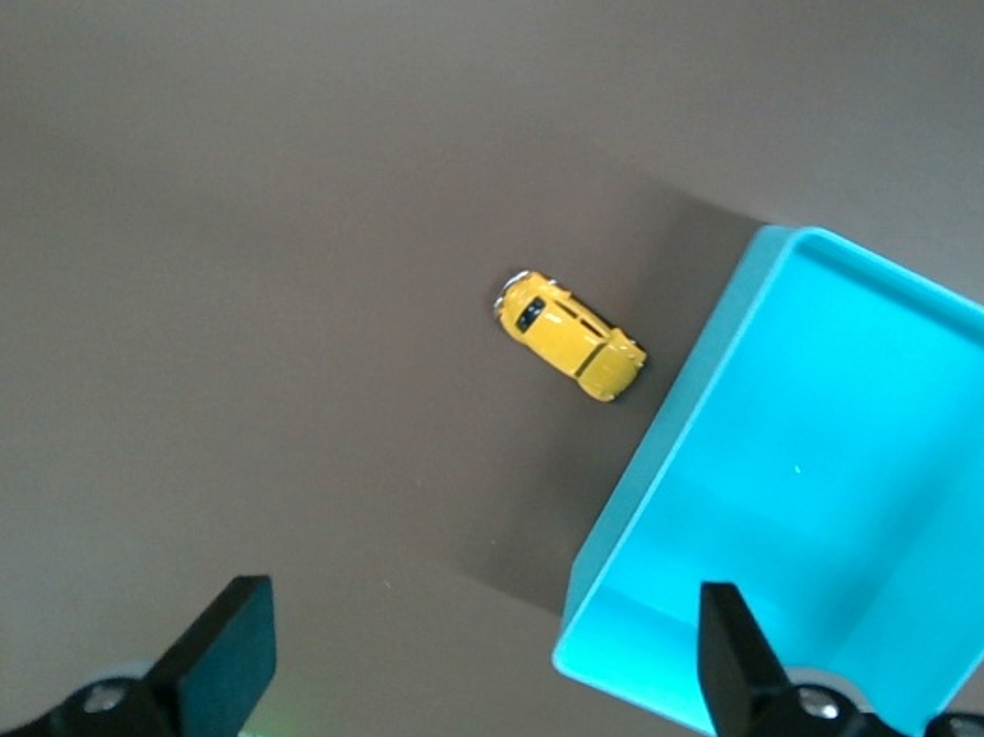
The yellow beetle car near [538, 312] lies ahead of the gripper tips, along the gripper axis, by 311 mm.
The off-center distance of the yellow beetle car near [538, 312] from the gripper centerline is 13 mm right.
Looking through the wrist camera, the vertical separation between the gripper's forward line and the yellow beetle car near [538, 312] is 37 mm up.
